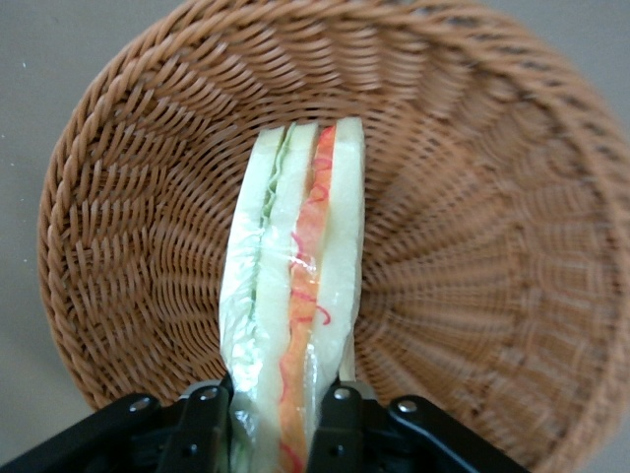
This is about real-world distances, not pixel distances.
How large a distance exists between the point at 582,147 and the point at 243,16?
0.143m

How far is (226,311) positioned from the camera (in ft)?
0.447

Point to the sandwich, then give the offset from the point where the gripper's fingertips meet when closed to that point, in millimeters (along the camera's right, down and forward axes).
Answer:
(295,297), offset (4, -33, -29)

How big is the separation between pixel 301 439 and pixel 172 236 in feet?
0.487

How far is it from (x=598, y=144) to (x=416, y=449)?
13.0 centimetres

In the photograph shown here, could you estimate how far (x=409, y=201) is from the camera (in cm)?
20.5

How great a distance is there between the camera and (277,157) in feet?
0.524

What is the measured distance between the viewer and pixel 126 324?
9.00 inches

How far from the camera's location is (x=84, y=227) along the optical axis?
0.199 m

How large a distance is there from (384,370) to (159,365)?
0.141 m

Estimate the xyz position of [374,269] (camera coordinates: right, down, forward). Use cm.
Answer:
(3.3, 1.6, 22.2)

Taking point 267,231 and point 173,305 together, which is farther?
point 173,305

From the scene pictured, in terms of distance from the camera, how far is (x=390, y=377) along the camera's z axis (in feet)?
0.777

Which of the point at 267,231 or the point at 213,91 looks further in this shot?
the point at 213,91

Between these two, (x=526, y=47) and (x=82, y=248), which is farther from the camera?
(x=82, y=248)

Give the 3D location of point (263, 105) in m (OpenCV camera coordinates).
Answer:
(-0.028, -0.071, 0.199)

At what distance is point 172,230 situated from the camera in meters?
0.226

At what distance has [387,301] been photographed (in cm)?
22.5
